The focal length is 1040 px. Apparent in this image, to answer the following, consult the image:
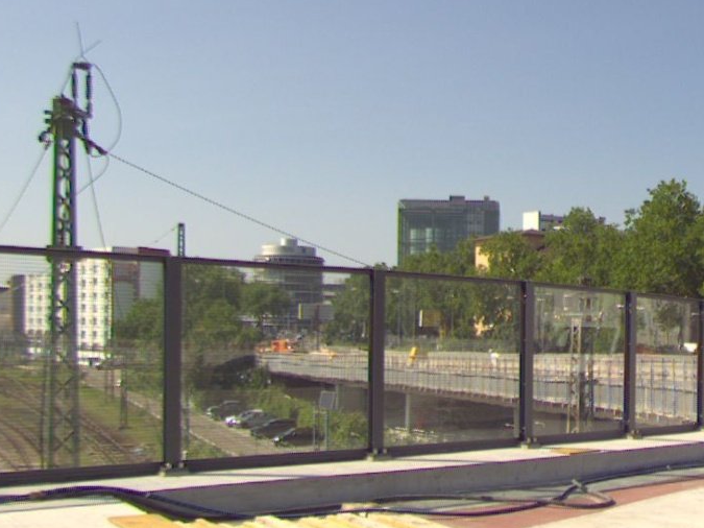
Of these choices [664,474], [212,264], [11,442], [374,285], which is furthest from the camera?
[664,474]

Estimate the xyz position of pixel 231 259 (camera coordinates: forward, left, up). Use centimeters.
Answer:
(985, 103, 3)

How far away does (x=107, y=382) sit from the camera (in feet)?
30.4

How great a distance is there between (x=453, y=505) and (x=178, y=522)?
2.86 meters

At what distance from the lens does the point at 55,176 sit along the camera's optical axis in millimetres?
20358

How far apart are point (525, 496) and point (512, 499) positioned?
12cm

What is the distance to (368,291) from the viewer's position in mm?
10419

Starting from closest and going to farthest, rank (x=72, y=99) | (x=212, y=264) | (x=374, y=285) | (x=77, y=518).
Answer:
(x=77, y=518)
(x=212, y=264)
(x=374, y=285)
(x=72, y=99)

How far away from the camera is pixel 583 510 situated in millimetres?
8987

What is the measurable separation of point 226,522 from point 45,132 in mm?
14906

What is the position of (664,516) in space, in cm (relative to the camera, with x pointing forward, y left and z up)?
(864, -271, -212)

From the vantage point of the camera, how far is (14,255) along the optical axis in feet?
29.8

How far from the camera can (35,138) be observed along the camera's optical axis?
21.9 m

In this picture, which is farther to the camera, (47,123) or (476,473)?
(47,123)

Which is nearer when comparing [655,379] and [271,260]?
[271,260]

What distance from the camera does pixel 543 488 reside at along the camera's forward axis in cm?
1003

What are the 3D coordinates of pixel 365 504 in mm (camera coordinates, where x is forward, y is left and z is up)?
(9015, -129, -1999)

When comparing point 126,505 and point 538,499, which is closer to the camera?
point 126,505

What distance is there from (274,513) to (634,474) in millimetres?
4409

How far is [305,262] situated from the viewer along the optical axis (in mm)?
10132

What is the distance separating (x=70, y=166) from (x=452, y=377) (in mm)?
46175

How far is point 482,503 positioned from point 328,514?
147 cm

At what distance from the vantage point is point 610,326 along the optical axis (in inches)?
2724
